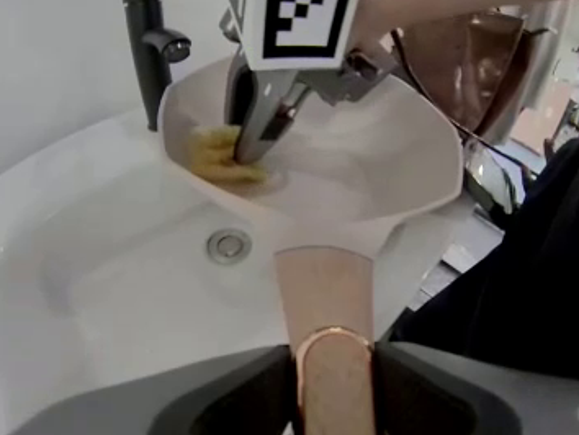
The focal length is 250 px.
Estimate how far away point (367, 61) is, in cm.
18.2
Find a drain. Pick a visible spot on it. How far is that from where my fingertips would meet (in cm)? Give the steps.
Where the fingertips would meet: pixel (342, 342), depth ~ 11.0 cm
Drain: pixel (228, 246), depth ~ 29.3 cm
Forward = object depth - fingertip depth = 29.3 - 11.0 = 18.3 cm
Right of the fingertips ~ -12.9 cm
Down from the fingertips ~ -3.3 cm
Straight-line distance = sqrt(forward**2 + right**2 + down**2) = sqrt(18.3**2 + (-12.9)**2 + (-3.3)**2) = 22.6 cm
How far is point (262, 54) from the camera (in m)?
0.12
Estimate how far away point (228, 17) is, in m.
0.15
